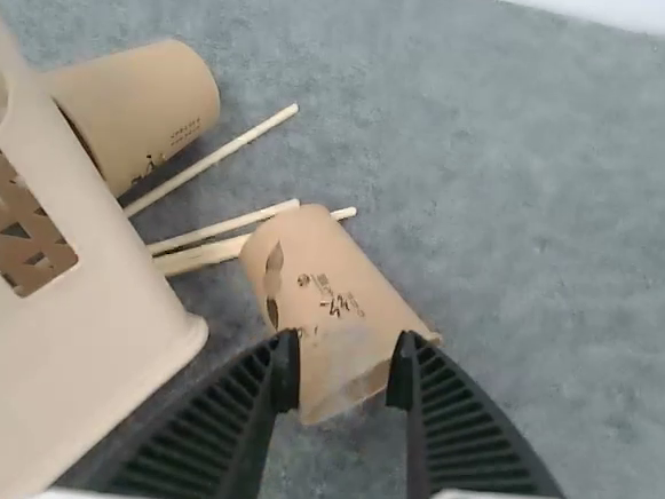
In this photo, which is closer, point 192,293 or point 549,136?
point 192,293

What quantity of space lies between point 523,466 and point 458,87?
13.43 inches

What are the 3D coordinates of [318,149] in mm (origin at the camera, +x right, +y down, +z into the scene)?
(-9, -63, 327)

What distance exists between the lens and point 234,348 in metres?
0.26

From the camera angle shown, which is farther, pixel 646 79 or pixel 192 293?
pixel 646 79

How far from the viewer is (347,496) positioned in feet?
0.80

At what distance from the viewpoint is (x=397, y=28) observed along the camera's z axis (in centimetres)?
39.8

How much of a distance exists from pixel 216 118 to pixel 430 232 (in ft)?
0.47

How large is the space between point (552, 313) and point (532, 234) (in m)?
0.05

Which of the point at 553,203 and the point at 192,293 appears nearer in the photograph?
the point at 192,293

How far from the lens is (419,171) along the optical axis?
339 mm

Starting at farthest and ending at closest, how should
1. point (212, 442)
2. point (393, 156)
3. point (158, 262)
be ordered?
1. point (393, 156)
2. point (158, 262)
3. point (212, 442)

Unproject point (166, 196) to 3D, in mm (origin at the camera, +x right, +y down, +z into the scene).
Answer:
(-92, -30, 289)

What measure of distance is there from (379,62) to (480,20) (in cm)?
11.3

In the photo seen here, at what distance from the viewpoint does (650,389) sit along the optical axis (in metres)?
0.31

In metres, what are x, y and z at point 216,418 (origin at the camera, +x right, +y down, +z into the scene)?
(-0.022, 0.032, 0.097)

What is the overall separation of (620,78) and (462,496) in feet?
1.50

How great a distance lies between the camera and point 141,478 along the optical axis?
0.08 metres

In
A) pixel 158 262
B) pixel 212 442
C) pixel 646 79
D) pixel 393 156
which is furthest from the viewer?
pixel 646 79

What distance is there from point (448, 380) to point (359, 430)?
0.16 m

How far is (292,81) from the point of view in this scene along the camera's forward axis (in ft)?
1.14

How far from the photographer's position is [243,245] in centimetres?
25.5

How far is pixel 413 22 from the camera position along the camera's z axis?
0.41 m
